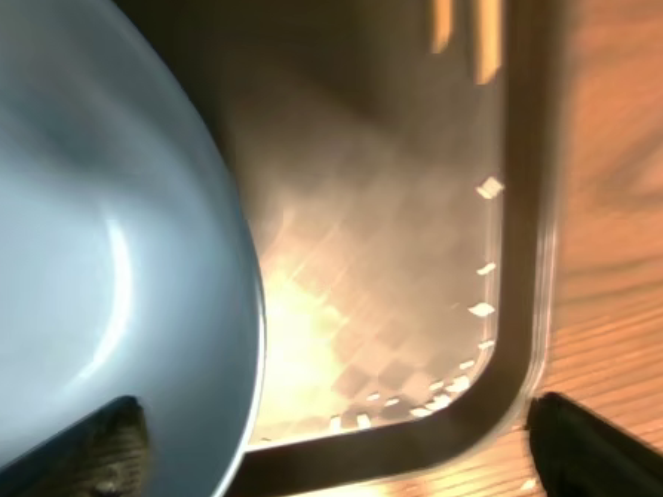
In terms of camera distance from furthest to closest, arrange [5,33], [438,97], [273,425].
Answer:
[273,425] → [438,97] → [5,33]

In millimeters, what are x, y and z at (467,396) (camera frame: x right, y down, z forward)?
(53, 58, 187)

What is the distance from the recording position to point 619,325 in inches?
7.59

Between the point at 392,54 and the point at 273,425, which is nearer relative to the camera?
the point at 392,54

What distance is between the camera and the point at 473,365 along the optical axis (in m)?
0.185

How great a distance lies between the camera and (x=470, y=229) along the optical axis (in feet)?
0.542

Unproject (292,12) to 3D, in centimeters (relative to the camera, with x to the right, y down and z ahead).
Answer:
(-1.1, -6.6, 13.4)

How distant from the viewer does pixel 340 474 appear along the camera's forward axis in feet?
0.585

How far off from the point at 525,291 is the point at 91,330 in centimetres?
14.6

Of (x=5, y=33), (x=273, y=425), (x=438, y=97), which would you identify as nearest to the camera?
(x=5, y=33)

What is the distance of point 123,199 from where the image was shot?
14.0 cm

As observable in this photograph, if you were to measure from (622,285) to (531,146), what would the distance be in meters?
0.077

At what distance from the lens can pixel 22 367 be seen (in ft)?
0.510

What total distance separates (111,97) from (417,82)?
0.087 meters

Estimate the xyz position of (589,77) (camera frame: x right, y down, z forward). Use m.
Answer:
(0.084, -0.056, 0.155)

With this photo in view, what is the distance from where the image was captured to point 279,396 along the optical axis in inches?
6.96

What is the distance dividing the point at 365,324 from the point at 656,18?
0.137 m

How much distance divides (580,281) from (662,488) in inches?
5.30

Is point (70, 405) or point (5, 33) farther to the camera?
point (70, 405)

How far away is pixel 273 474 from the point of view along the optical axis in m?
0.179

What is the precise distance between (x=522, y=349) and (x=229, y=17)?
146 millimetres

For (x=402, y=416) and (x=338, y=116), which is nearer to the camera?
(x=338, y=116)

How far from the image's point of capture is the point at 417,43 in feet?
0.465
